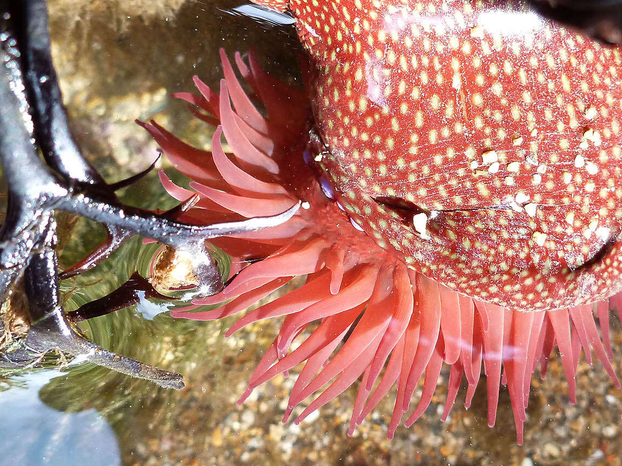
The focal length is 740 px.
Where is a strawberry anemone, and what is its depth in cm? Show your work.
Location: (354, 275)
Endpoints: (145, 126), (573, 400)
Apparent size = sqrt((573 - 145)**2 + (400 - 126)**2) = 508 px
True size ~ 6.5 cm
Distance from the camera = focal length * true size / apparent size = 740 * 6.5 / 508 = 9.5 cm
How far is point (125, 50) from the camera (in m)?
0.12
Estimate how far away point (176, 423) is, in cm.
11.9
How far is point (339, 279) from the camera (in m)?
0.09
